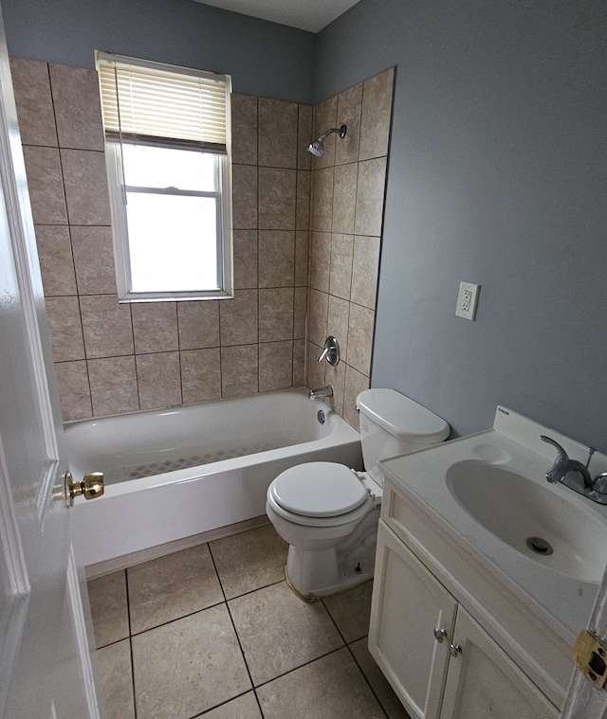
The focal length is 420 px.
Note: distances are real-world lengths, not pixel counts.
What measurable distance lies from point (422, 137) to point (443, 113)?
12 cm

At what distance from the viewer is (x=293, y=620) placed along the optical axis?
1.65 m

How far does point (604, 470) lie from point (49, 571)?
1245 millimetres

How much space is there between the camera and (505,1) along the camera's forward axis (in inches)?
48.5

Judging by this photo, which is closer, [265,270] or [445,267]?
[445,267]

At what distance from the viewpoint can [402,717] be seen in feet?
4.34

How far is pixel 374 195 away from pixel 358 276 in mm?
383

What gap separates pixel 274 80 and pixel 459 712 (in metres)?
2.74

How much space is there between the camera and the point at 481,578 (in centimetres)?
91

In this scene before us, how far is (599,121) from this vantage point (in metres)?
1.03

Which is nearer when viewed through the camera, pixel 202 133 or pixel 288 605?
pixel 288 605

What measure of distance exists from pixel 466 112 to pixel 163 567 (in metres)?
2.20

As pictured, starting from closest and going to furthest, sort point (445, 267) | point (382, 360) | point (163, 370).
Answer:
point (445, 267)
point (382, 360)
point (163, 370)

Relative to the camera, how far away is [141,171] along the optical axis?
221 cm

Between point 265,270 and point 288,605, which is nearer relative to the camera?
point 288,605

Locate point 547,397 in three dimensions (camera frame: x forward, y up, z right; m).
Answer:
(1.24, -0.11, 0.73)

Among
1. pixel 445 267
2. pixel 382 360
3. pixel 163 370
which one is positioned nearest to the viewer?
pixel 445 267

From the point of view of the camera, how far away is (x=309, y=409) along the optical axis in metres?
2.70

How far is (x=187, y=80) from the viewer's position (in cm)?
215

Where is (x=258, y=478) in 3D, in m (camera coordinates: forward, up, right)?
(2.02, -0.58, -0.22)

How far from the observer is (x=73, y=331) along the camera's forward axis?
2.18 metres

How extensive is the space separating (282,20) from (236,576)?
274 cm

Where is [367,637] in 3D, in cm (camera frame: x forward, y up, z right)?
(160, -107, 25)
